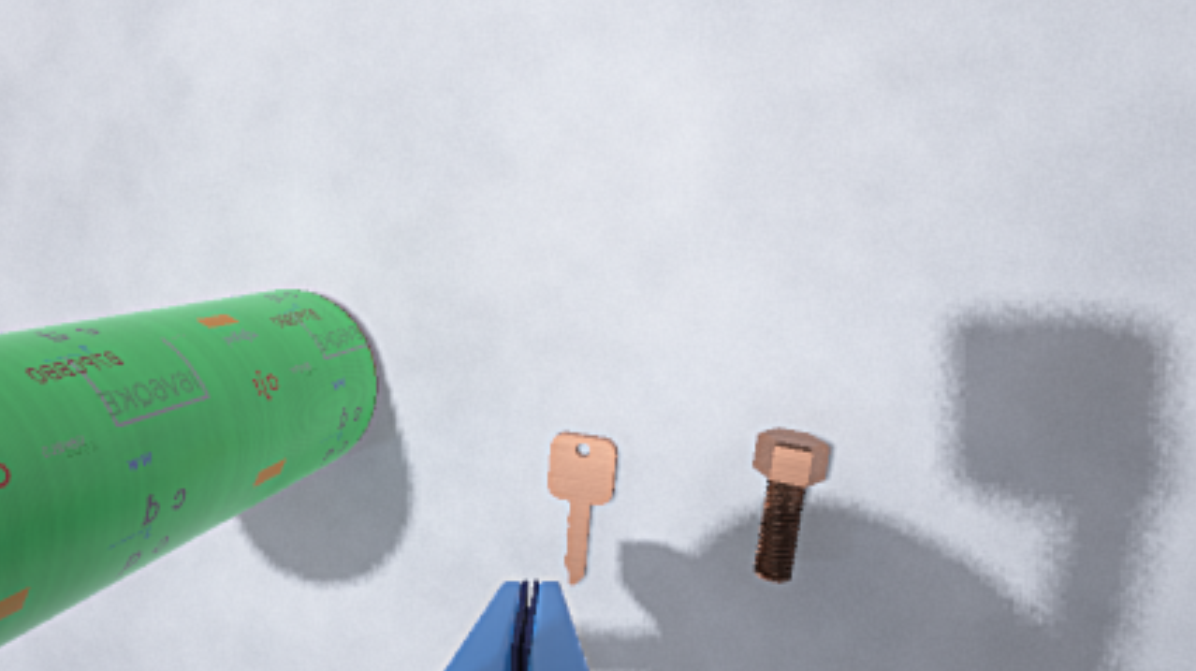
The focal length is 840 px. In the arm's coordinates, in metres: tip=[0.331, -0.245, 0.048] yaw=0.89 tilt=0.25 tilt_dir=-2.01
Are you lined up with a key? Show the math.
Key: at (582, 489)
Spot straight below the gripper: (600, 498)
Error right in the picture ≈ -0.005 m
Error up in the picture ≈ 0.002 m
Picture right, in the arm's axes = (cos(yaw), sin(yaw)) = (cos(0.89), sin(0.89)) = (0.629, 0.777)
Picture up, in the arm's axes = (-sin(yaw), cos(yaw)) = (-0.777, 0.629)
Move = error right · picture right + error up · picture up = -0.005 · (0.629, 0.777) + 0.002 · (-0.777, 0.629) = (-0.005, -0.003) m
Goal = tip + move = (0.331, -0.245) + (-0.005, -0.003) = (0.326, -0.248) m
Length of the move = √((-0.005)² + (-0.003)²) = 0.006 m
Lined up (within 0.02 m)? 0.006 < 0.02, so yes
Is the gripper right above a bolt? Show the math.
Bolt: at (787, 475)
Spot straight below the gripper: (600, 498)
Error right in the picture ≈ 0.049 m
Error up in the picture ≈ 0.014 m
Picture right, in the arm's axes = (cos(yaw), sin(yaw)) = (cos(0.89), sin(0.89)) = (0.629, 0.777)
Picture up, in the arm's axes = (-sin(yaw), cos(yaw)) = (-0.777, 0.629)
Move = error right · picture right + error up · picture up = 0.049 · (0.629, 0.777) + 0.014 · (-0.777, 0.629) = (0.020, 0.047) m
Goal = tip + move = (0.331, -0.245) + (0.020, 0.047) = (0.351, -0.198) m
Length of the move = √(0.020² + 0.047²) = 0.051 m
Lined up (within 0.02 m)? 0.051 ≥ 0.02, so no
